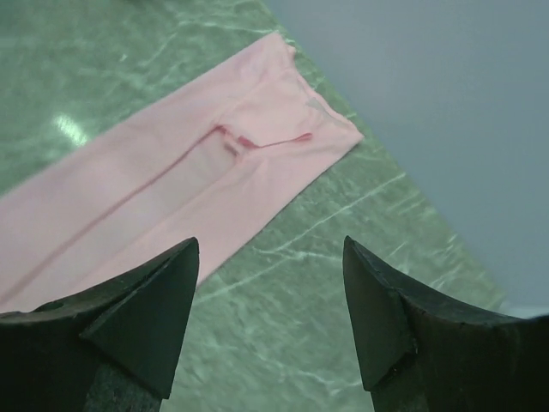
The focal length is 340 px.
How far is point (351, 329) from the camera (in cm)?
54.8
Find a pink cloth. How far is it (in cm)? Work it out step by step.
Pixel: (204, 165)
Edge pixels: (119, 124), (211, 272)
Span in pixels = sqrt((211 - 119)^2 + (272 - 124)^2) = 174 px
Real span: about 25.1 cm
Distance = focal length * real span / span in pixels = 340 * 25.1 / 174 = 49.0 cm
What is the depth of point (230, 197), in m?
0.519
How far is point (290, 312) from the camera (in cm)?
51.9
